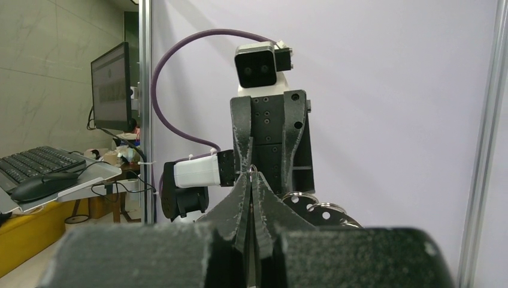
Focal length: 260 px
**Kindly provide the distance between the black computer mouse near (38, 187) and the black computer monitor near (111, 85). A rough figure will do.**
My estimate is 0.31m.

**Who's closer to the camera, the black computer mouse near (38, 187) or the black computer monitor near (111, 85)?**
The black computer mouse is nearer.

